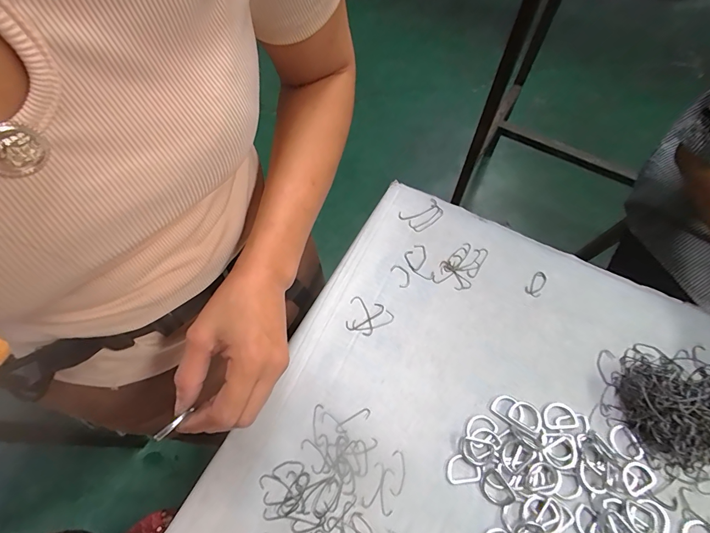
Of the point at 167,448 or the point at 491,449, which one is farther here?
the point at 167,448

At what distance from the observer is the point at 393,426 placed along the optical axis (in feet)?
1.284

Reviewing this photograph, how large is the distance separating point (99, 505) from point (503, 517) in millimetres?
1255

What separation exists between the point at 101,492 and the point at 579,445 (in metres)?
1.324

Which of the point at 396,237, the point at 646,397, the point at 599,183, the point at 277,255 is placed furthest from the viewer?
the point at 599,183

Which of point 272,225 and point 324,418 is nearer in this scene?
point 272,225

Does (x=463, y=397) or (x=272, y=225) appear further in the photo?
(x=463, y=397)

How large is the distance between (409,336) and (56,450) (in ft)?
4.202

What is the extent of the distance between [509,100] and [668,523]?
1202mm

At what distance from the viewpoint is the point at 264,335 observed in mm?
251

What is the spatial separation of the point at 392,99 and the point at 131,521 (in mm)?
1916

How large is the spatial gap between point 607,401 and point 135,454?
1.278 m

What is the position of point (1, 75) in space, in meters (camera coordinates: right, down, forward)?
(-0.117, -0.064, 0.122)

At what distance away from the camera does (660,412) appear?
353mm

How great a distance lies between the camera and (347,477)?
0.374 meters

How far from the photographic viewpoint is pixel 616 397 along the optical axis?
0.387 m

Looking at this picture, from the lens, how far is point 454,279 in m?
0.453

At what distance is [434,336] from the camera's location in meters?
0.424

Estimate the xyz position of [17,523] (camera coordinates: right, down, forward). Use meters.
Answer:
(-0.944, 0.718, 1.027)

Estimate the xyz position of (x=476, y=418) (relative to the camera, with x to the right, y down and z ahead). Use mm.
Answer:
(130, 161, 390)

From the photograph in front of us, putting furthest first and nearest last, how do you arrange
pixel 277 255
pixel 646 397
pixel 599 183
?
pixel 599 183
pixel 646 397
pixel 277 255

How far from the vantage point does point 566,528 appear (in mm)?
346

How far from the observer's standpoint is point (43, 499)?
107.1 centimetres
